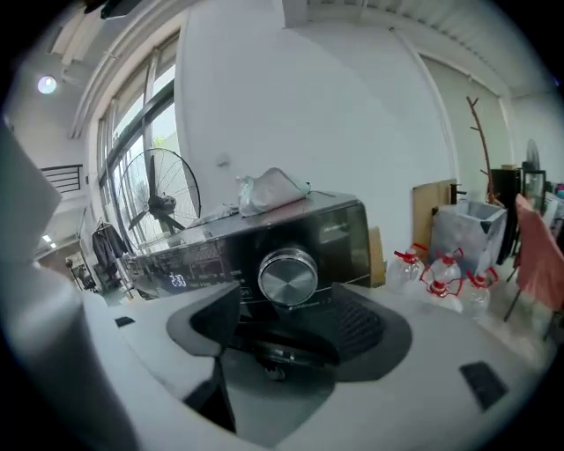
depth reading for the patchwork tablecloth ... can't see any patchwork tablecloth
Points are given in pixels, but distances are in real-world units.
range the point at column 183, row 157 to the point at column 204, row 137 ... 25.8 centimeters
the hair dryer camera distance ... not in frame
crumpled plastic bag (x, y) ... column 270, row 190
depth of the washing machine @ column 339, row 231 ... 15.2 centimeters
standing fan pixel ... column 163, row 208
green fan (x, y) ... no green fan in this image
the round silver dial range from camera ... 14.6 centimeters
